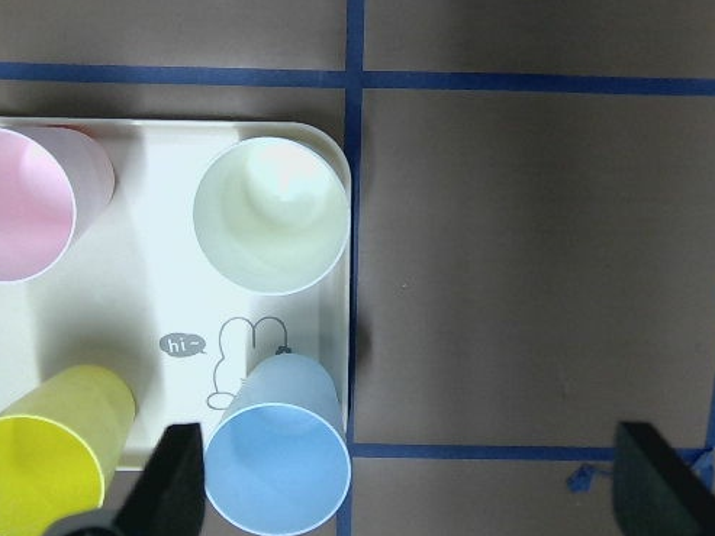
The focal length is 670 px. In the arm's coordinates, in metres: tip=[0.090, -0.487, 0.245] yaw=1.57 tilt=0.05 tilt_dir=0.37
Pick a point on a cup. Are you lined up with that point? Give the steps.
Cup: at (36, 467)
Going straight down, the gripper lands at: (378, 225)
Gap right in the picture ~ -0.204 m
Gap up in the picture ~ -0.132 m
Picture right, in the arm's axes = (cos(yaw), sin(yaw)) = (cos(1.57), sin(1.57)) = (0.001, 1.000)
Picture up, in the arm's axes = (-sin(yaw), cos(yaw)) = (-1.000, 0.001)
Move = gap right * picture right + gap up * picture up = -0.204 * (0.001, 1.000) + (-0.132) * (-1.000, 0.001) = (0.132, -0.204) m
Goal = tip + move = (0.090, -0.487) + (0.132, -0.204) = (0.222, -0.691) m
Length of the move = sqrt(0.132**2 + (-0.204)**2) = 0.243 m
Lined up (within 0.02 m)? 0.243 >= 0.02, so no
